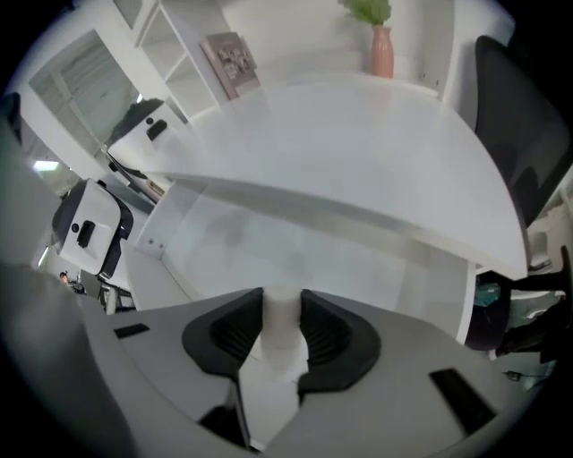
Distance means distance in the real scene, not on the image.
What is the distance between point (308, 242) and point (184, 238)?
0.932 ft

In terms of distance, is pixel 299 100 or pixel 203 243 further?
pixel 203 243

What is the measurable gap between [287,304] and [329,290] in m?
0.089

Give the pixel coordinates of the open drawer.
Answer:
[269,237]

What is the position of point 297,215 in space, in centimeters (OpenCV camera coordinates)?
(2.0, -1.6, 21.9)

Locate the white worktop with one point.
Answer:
[358,152]

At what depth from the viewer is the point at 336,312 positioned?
0.069 m

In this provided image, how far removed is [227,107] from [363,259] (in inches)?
21.36

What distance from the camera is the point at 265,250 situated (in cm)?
21.3

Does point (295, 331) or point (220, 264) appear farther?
point (220, 264)

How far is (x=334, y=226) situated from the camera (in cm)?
19.5

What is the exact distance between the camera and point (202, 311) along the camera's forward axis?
60mm

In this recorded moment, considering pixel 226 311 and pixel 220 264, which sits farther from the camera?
pixel 220 264

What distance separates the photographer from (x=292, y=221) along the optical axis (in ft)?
0.716

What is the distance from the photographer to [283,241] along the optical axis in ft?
0.687

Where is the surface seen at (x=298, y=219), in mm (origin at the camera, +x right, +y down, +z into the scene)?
(21, -8, 216)

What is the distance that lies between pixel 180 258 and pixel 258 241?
0.202 meters

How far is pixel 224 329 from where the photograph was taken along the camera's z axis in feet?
0.192

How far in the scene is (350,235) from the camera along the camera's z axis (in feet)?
0.598
